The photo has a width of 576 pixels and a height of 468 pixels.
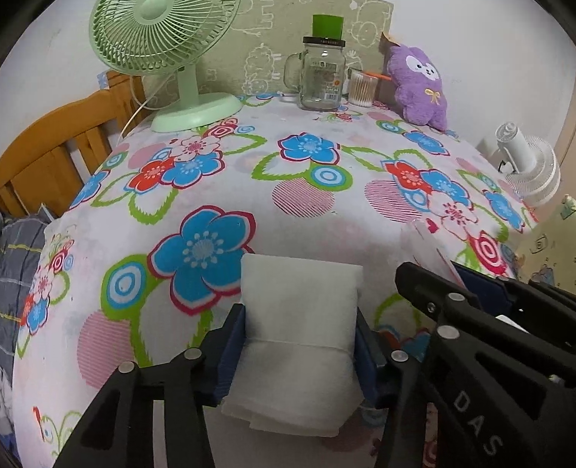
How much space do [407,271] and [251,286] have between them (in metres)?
0.081

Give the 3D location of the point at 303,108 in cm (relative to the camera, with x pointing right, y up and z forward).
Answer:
(2.6, 22.7, 37.6)

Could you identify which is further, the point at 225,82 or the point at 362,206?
the point at 225,82

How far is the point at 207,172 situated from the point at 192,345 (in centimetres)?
17.6

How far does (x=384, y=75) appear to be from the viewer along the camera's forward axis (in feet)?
1.377

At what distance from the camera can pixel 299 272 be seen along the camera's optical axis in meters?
0.115

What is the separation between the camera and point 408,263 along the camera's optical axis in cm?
10.8

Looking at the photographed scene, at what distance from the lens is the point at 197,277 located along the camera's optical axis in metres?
0.146

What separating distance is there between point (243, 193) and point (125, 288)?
12.8 cm

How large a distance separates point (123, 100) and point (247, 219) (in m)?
0.471

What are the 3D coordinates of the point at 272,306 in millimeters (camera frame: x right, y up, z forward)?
(-7, -33, 104)

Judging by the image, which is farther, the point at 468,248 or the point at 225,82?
the point at 225,82

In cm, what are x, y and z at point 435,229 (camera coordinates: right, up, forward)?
(13.5, 0.6, 18.3)

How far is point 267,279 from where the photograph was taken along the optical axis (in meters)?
0.115

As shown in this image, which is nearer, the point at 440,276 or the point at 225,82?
the point at 440,276

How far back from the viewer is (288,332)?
0.095 meters

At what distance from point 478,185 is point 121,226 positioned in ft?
1.453

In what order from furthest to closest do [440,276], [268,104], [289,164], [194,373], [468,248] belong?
[268,104] > [289,164] > [468,248] > [440,276] > [194,373]

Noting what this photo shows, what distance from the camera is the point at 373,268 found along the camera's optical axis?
0.505ft

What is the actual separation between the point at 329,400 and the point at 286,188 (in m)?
0.174

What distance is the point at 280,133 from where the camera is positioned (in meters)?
0.297

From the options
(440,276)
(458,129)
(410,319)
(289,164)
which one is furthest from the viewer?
(458,129)

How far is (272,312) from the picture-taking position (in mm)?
102
